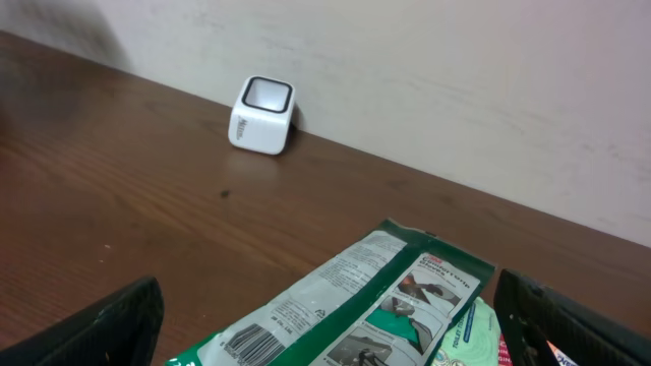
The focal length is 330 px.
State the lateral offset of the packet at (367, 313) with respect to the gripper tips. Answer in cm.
Right by 3.6cm.
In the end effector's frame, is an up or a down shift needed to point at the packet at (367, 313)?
Down.
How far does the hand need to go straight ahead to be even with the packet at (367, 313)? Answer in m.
0.130m.
